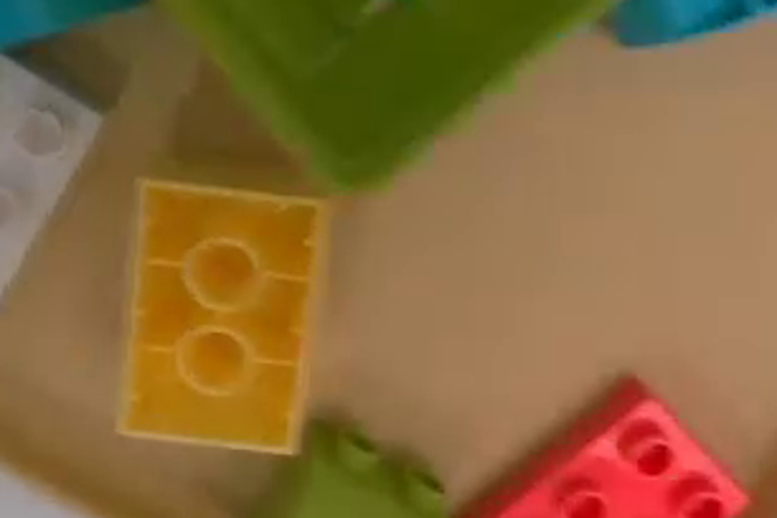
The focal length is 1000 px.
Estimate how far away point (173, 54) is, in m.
0.183
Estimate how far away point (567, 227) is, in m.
0.190
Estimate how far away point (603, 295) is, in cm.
19.3
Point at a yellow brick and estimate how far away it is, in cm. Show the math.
Position in the image: (219, 313)
Edges: (204, 444), (235, 189)
Apparent size = sqrt((235 - 204)**2 + (444 - 189)**2) = 257 px
Physical size ~ 4.7 cm
Depth = focal length * physical size / apparent size = 1000 * 4.7 / 257 = 18.3 cm
